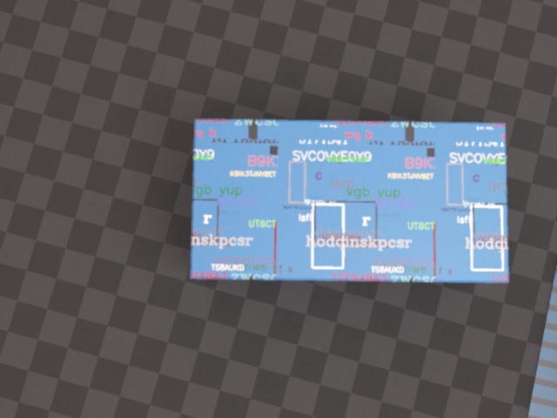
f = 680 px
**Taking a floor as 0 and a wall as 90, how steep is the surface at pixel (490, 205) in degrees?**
0°

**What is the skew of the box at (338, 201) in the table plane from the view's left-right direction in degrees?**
1°

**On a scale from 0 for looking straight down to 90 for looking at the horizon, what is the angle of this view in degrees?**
6°

